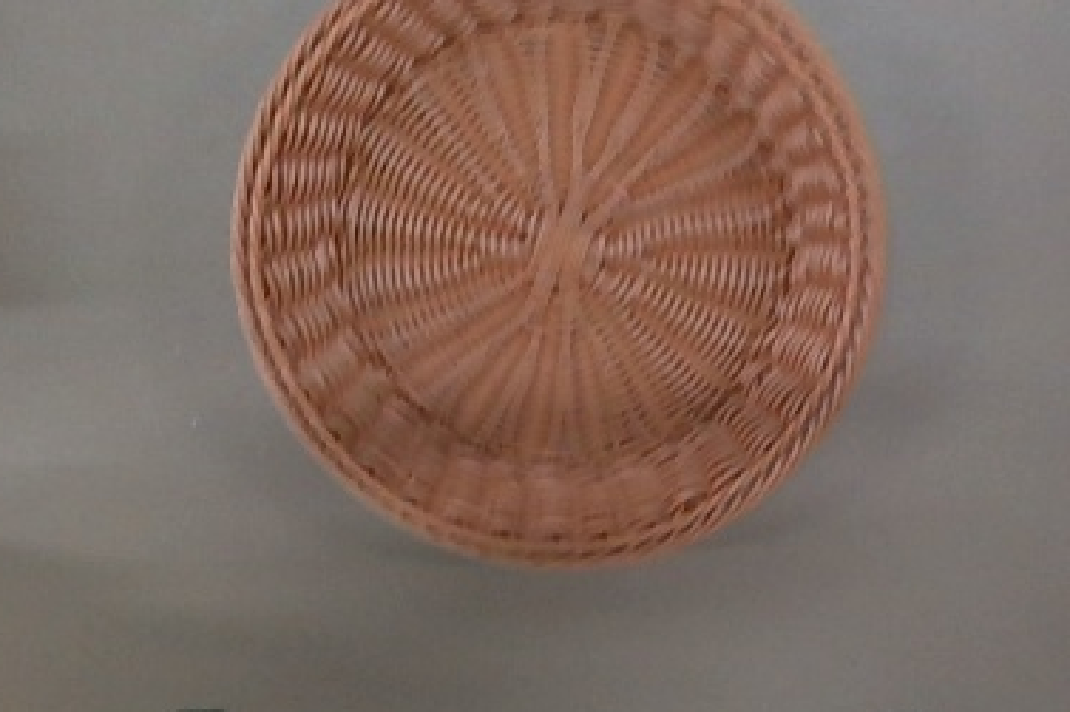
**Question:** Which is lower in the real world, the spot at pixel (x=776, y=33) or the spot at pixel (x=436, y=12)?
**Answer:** the spot at pixel (x=436, y=12)

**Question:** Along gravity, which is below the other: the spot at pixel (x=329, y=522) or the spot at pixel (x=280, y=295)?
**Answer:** the spot at pixel (x=329, y=522)

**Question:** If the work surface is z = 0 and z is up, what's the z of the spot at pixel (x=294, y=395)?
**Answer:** approximately 0.052 m

